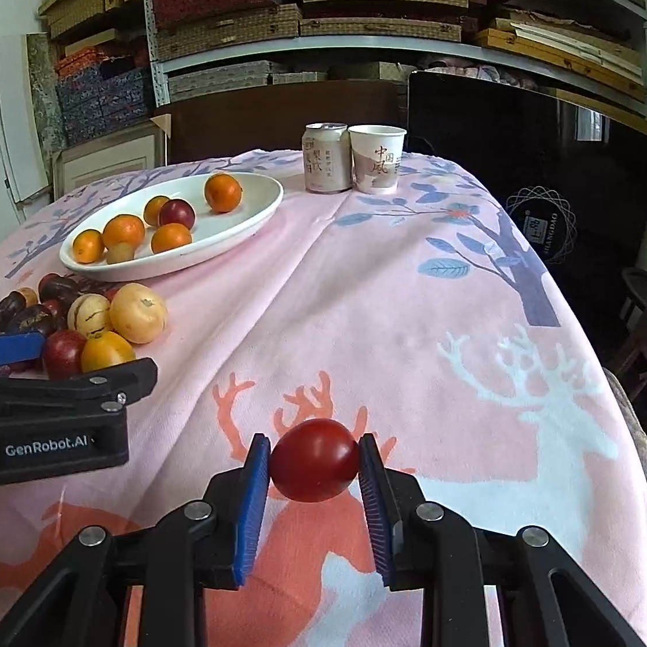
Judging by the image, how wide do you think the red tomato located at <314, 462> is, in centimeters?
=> 3.0 centimeters
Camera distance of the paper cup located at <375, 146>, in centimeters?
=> 36.7 centimeters
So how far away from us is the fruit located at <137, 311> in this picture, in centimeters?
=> 21.7 centimeters
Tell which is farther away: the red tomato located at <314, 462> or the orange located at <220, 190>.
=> the orange
